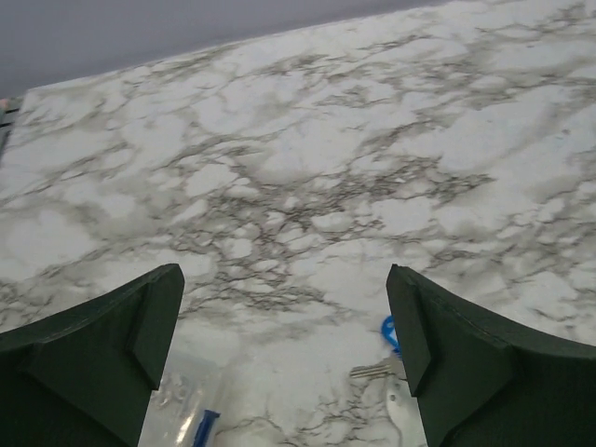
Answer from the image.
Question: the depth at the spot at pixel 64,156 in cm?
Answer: 44.6 cm

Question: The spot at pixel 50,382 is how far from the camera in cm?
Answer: 7.2 cm

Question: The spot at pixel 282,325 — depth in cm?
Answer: 30.4 cm

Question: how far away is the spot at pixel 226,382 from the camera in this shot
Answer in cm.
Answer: 28.5 cm

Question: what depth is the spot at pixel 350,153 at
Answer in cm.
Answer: 39.5 cm

